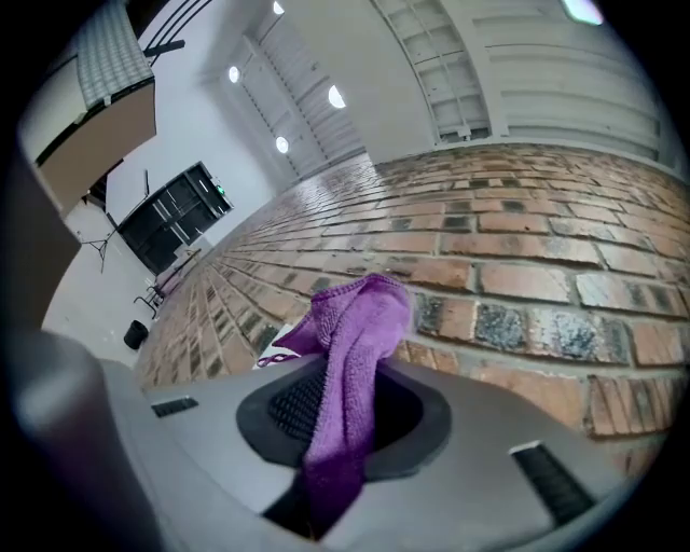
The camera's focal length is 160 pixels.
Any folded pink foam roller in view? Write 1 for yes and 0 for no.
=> 0
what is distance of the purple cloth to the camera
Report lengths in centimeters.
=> 10 cm
